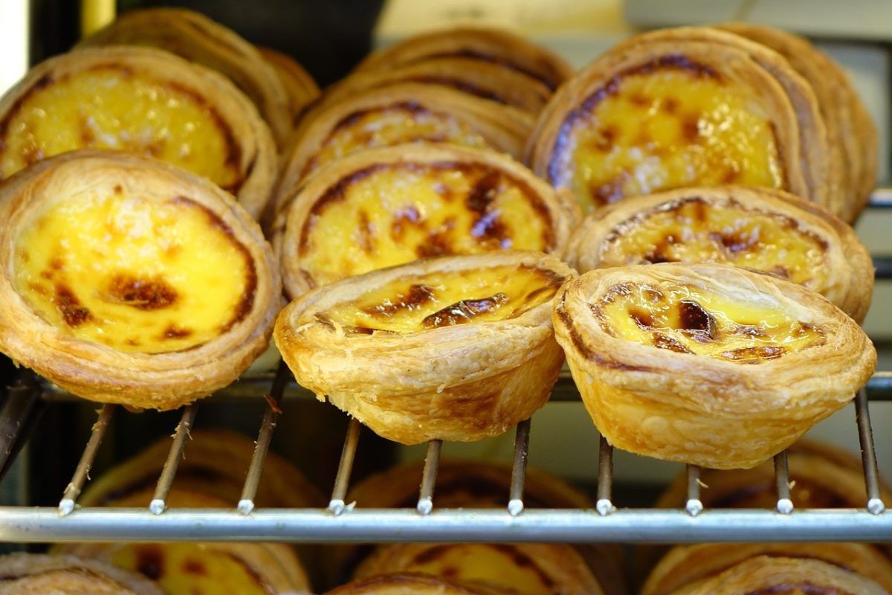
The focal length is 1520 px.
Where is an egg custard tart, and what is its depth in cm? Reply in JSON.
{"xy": [706, 358], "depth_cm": 35.1}
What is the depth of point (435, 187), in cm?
45.9
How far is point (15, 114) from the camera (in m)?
0.459
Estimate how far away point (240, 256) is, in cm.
42.5
